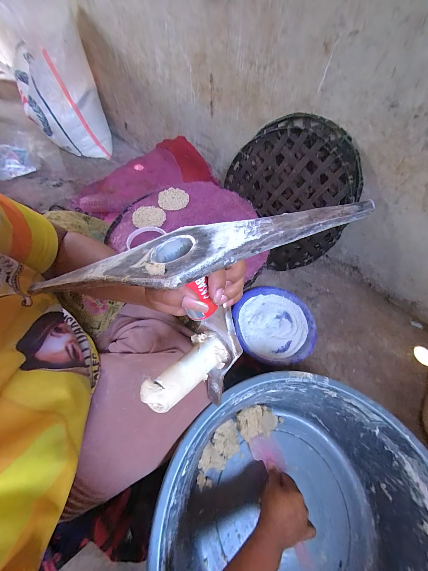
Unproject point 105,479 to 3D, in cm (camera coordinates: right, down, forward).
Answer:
(-16.2, 28.9, 33.1)

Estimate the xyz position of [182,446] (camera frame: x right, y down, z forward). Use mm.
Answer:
(-46, 237, 328)

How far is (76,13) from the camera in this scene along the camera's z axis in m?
0.791

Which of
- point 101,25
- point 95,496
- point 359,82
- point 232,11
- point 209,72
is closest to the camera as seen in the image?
point 95,496

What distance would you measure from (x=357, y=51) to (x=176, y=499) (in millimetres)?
808

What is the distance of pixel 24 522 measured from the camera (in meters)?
0.167

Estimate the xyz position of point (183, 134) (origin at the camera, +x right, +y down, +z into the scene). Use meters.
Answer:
(-0.113, -0.548, 0.829)

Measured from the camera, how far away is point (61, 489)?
0.212 metres

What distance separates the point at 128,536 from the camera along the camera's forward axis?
1.238ft

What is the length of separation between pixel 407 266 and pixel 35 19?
1.373m

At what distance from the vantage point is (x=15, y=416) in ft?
0.649

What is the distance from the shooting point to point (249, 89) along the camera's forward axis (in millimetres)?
600

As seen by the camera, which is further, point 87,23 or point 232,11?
point 87,23

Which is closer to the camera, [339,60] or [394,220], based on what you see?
[339,60]

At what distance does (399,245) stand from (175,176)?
0.842m

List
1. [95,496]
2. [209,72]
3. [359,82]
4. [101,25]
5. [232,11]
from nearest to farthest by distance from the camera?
[95,496], [359,82], [232,11], [209,72], [101,25]

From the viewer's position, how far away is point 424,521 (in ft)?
1.085

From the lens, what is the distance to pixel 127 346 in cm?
43.2

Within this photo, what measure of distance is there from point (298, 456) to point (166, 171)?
1.090 metres

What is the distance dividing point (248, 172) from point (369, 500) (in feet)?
2.584

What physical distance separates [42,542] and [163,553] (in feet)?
0.557

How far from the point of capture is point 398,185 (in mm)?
497

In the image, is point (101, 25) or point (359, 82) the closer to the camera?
point (359, 82)
